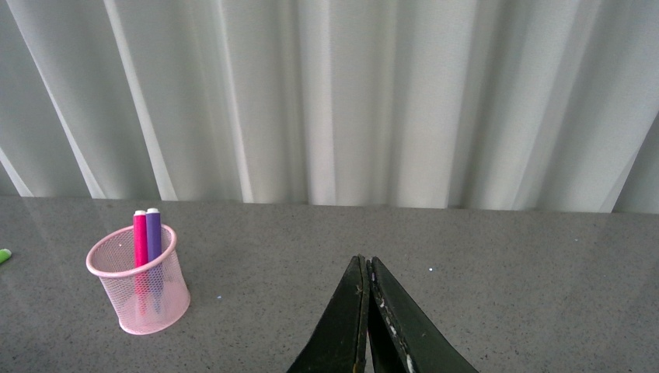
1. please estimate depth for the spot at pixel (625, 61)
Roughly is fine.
Approx. 19 in
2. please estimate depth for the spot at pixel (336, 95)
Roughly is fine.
Approx. 21 in
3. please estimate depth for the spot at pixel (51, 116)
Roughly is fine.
Approx. 24 in
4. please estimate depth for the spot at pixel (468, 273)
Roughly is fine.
Approx. 18 in
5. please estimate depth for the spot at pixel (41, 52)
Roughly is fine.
Approx. 20 in
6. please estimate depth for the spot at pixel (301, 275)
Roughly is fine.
Approx. 19 in
